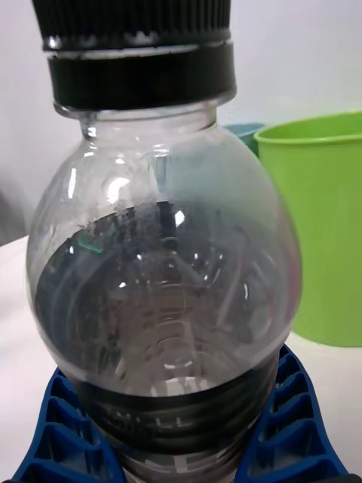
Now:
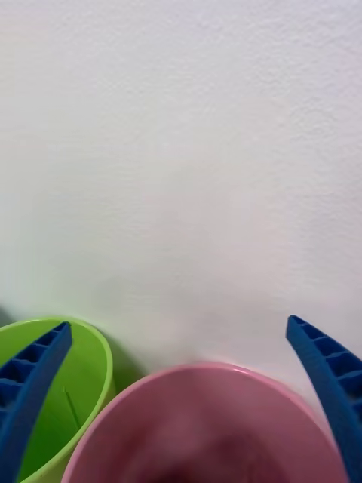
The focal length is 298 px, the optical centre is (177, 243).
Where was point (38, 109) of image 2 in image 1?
out of view
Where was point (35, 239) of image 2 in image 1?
[328, 38]
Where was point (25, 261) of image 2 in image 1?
[305, 72]
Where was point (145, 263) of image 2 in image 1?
out of view
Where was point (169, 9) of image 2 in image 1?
out of view
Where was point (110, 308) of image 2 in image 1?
out of view
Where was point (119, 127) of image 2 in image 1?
out of view
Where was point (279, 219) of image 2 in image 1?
out of view
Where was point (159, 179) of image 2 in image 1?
out of view
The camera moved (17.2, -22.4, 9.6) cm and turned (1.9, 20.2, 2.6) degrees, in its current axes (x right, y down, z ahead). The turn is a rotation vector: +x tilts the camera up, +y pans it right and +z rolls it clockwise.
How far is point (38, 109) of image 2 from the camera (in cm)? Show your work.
Same point in image 1: out of view, so can't triangulate
Depth ≈ 21.7 cm
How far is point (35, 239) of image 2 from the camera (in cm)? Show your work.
Same point in image 1: (328, 38)
Lens distortion: too large to triangulate
Depth ≈ 28.5 cm
